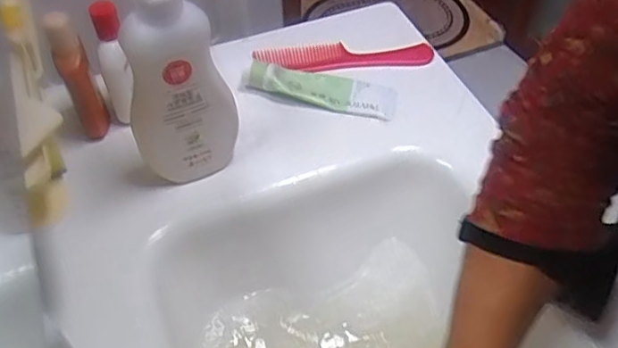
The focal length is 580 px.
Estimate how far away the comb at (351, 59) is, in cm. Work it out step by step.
Edges: (253, 59), (434, 50)
Physical size ~ 21.3 cm
Size in the image = sqrt((434 - 253)**2 + (59 - 50)**2) = 181 px
Distance = focal length * physical size / size in the image = 580 * 21.3 / 181 = 68.3 cm
